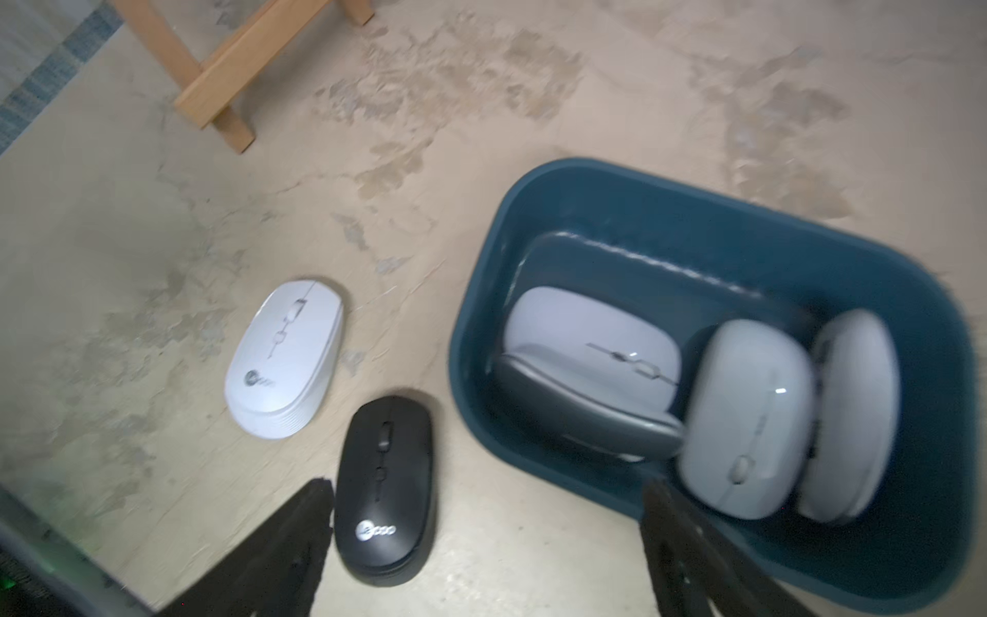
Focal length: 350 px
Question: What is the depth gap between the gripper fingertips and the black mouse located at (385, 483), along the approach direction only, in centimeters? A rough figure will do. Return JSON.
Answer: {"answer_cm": 7}

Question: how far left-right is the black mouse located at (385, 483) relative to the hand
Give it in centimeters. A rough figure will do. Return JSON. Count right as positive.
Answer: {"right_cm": -6}

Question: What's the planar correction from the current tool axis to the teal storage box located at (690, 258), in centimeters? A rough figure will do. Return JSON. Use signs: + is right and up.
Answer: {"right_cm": 14, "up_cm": 1}

